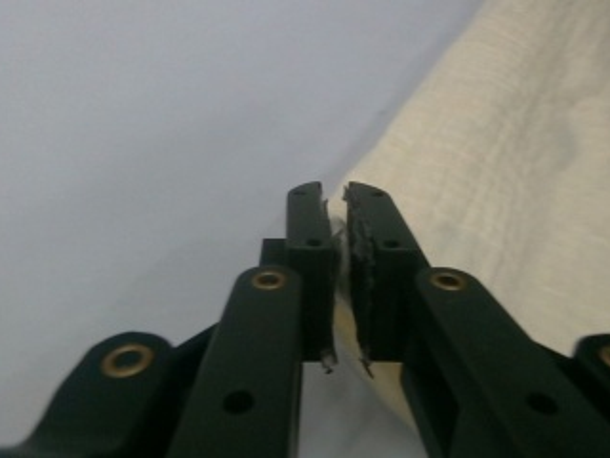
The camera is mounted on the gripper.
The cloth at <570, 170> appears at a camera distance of 16 centimeters.
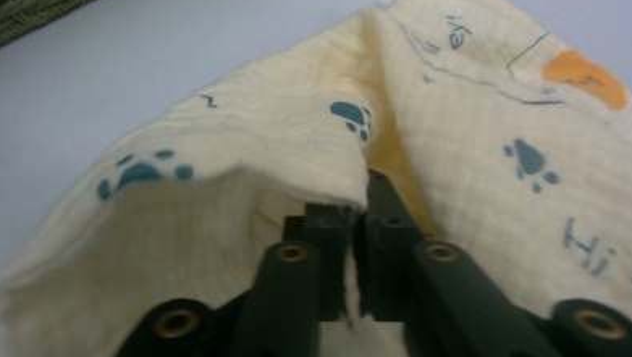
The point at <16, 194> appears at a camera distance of 15 centimeters.
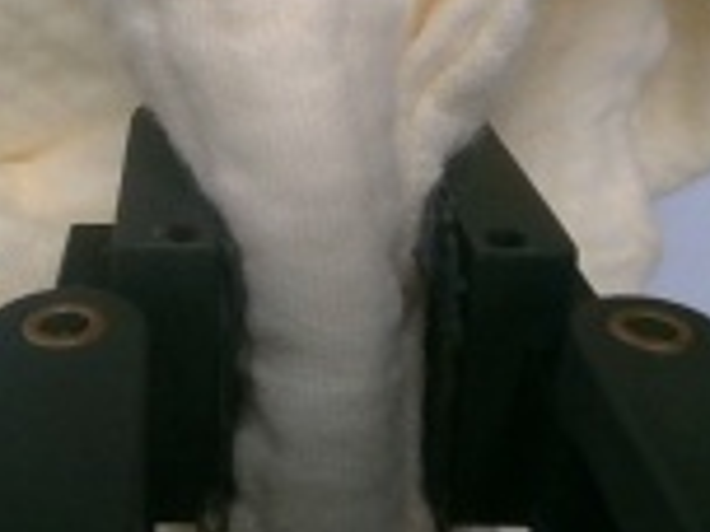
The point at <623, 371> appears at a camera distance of 8 centimeters.
